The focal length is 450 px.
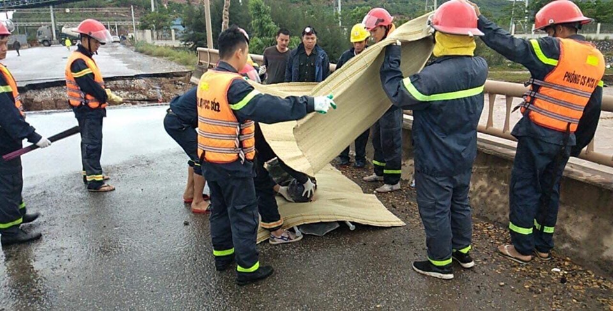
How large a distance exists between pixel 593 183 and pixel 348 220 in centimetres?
197

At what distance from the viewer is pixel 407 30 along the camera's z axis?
3.52 metres

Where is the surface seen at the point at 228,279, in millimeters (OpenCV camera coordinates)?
(-597, 948, 3469)

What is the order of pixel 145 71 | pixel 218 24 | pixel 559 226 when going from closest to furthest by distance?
pixel 559 226 < pixel 145 71 < pixel 218 24

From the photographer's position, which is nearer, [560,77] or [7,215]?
[560,77]

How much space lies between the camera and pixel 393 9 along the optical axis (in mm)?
77500

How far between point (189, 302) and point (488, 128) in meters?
3.37

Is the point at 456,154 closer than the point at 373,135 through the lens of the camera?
Yes

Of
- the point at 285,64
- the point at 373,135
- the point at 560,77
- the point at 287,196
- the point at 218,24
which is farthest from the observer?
the point at 218,24

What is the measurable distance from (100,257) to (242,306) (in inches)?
60.3

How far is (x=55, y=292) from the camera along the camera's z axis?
332 cm

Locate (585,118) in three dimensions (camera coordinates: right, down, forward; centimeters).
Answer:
(207, -28, 338)

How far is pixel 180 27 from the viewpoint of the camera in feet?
226

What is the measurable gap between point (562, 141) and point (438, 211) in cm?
103

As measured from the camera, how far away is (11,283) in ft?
11.3

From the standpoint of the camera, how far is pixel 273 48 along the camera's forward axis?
299 inches

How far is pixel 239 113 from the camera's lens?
3023 mm

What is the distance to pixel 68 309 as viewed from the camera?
311 cm

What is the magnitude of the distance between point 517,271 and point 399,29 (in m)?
2.07

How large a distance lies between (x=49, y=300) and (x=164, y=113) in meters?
7.86

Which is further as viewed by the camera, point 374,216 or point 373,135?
point 373,135

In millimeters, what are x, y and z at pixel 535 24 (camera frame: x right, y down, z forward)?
(1735, -994, 3443)

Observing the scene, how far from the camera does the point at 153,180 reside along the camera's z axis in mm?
5934
